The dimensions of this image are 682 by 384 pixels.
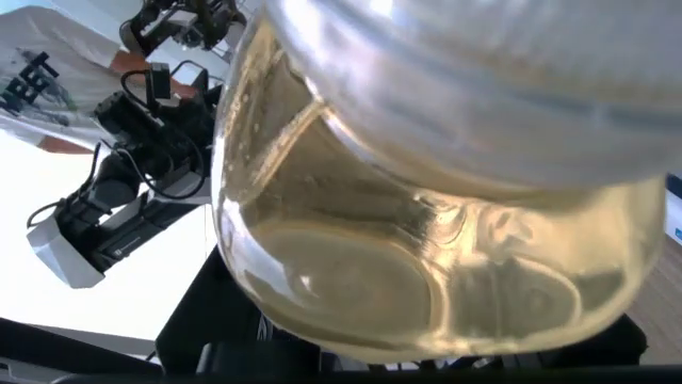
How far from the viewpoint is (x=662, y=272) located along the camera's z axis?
0.302 meters

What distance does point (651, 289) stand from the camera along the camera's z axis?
30.1 cm

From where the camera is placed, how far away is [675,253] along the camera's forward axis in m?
0.301

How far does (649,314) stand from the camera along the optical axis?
29.6 cm
